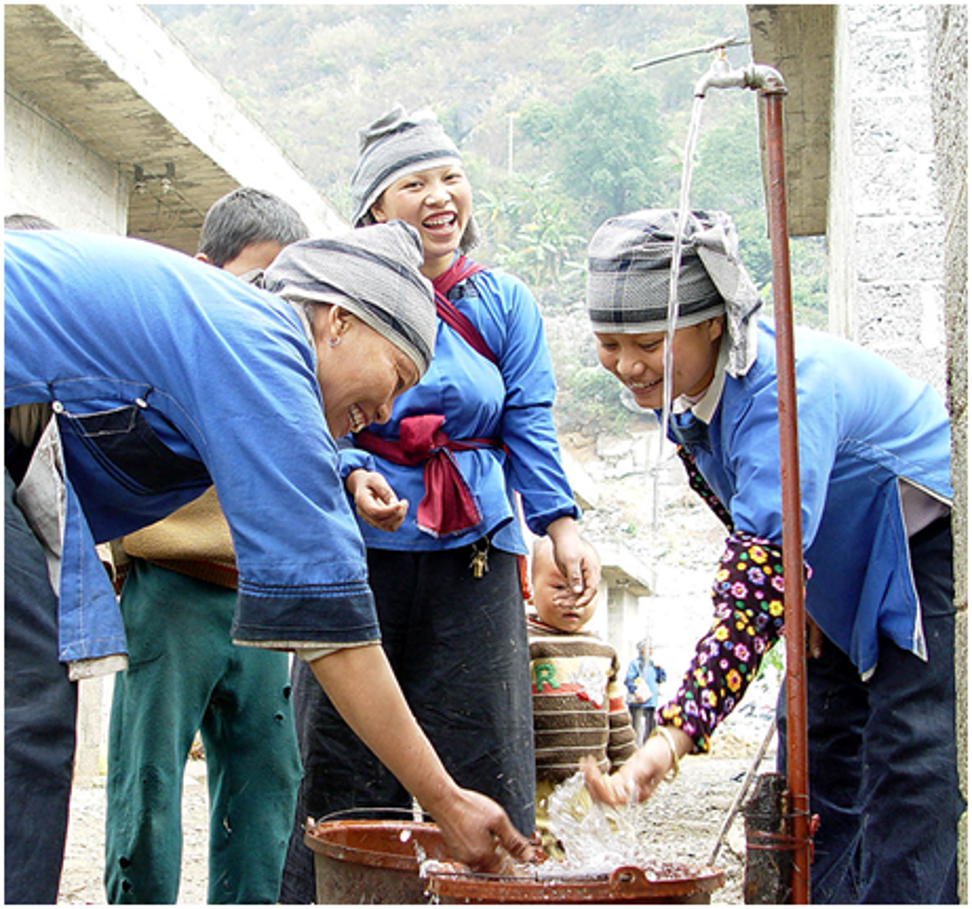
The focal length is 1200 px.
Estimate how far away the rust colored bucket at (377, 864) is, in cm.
226.0
